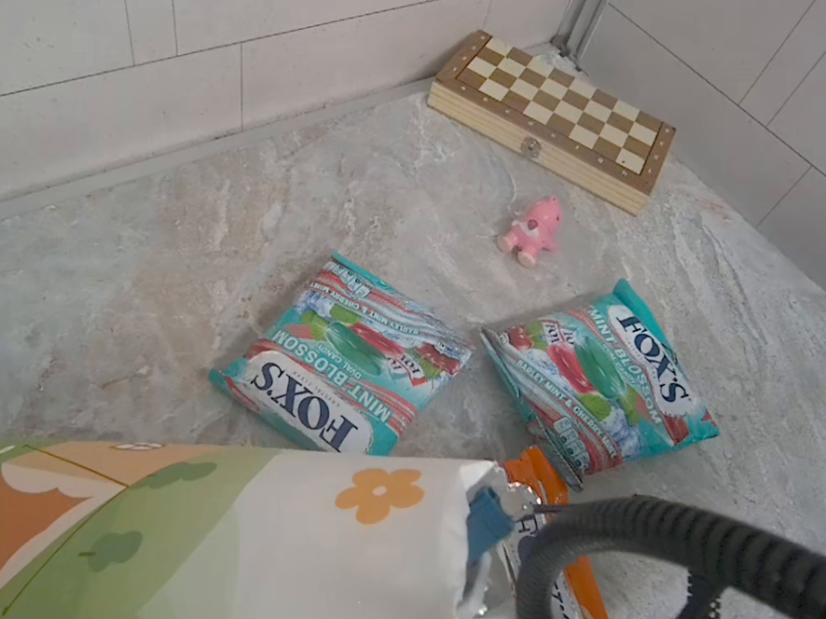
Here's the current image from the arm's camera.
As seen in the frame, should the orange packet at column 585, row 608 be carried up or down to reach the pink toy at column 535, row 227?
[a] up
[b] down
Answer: [a] up
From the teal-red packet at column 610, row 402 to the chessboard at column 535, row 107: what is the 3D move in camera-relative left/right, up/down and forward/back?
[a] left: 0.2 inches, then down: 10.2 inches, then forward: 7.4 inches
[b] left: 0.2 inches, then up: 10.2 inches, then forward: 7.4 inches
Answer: [b] left: 0.2 inches, then up: 10.2 inches, then forward: 7.4 inches
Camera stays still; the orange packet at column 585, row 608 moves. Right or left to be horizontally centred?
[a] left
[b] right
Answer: [a] left
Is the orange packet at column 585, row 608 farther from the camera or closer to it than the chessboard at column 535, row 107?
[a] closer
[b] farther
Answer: [a] closer
